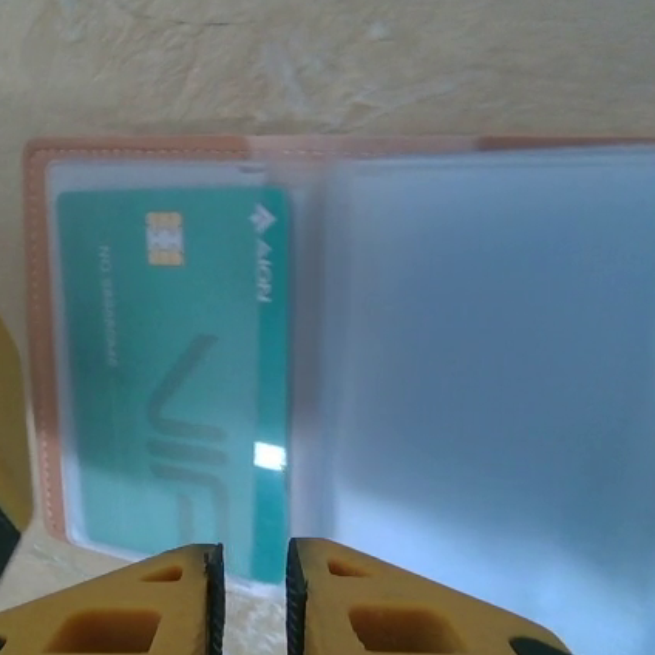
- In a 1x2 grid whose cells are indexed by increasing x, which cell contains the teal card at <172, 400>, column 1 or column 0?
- column 0
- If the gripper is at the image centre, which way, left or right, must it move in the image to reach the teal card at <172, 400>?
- left
